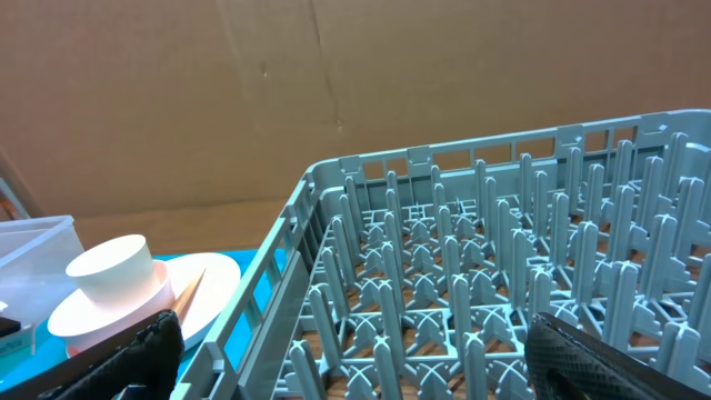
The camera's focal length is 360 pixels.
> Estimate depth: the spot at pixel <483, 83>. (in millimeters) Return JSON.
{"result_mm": 535}
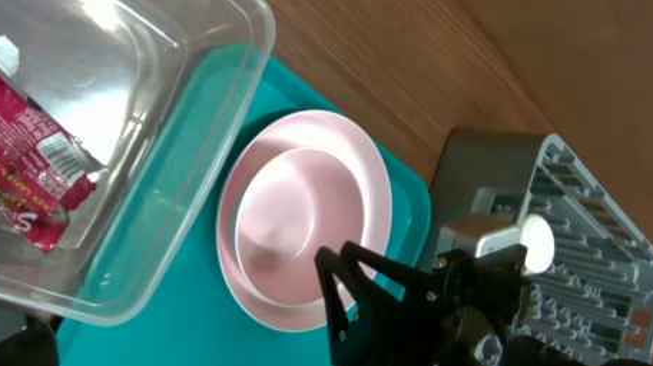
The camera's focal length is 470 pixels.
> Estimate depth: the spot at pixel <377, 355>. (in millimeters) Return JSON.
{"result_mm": 262}
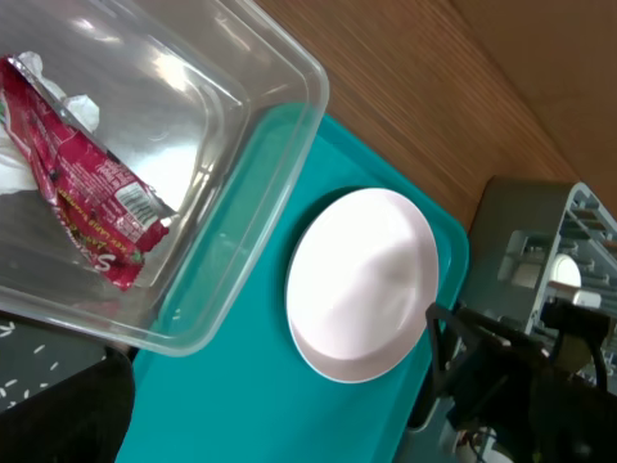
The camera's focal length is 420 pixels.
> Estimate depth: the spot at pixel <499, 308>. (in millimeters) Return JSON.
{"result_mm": 441}
